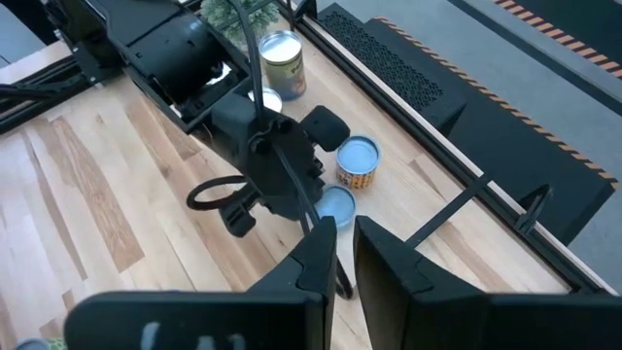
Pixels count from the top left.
Q: Roughly how far is the spot at pixel <202, 36> from the spot at pixel <359, 52> in the actual scene?
A: 87.2 cm.
Q: How far is the spot at pixel <246, 94> located from the spot at pixel <142, 230>?
A: 38.6 cm.
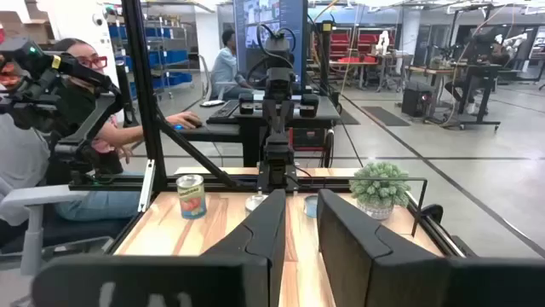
Q: Roughly how far is the spot at pixel <416, 44> from the spot at pixel <479, 181> in the actual scene?
A: 273.4 cm.
Q: How far is the spot at pixel <456, 112> located from the spot at pixel <478, 173>?
A: 205.4 cm.
